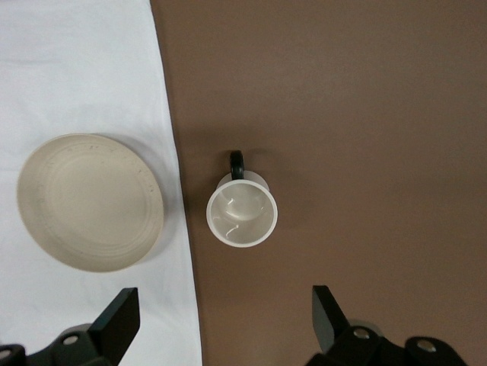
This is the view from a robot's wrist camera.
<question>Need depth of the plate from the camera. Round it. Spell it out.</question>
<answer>forty-seven centimetres</answer>
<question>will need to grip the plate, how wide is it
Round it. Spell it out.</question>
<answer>twenty-two centimetres</answer>
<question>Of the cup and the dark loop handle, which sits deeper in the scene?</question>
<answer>the cup</answer>
